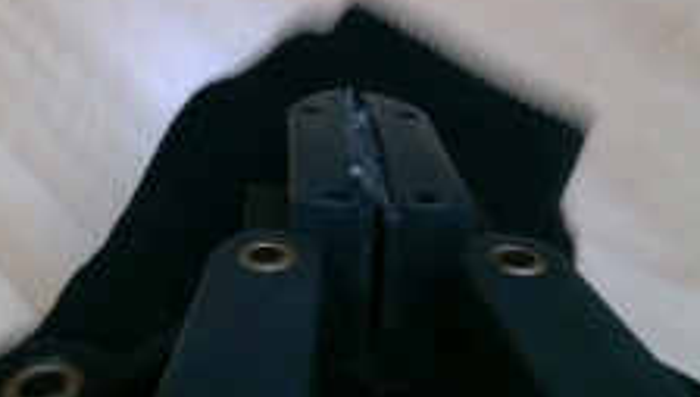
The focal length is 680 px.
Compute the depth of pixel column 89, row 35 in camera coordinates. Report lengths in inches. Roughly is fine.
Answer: About 7 in.
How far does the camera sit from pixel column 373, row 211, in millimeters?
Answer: About 80 mm.
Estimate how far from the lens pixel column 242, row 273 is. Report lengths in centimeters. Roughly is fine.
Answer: About 7 cm.
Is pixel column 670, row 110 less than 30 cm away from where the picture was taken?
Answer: Yes.
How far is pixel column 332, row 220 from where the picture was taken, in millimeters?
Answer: About 79 mm.
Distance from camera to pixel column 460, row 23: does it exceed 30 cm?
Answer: No.
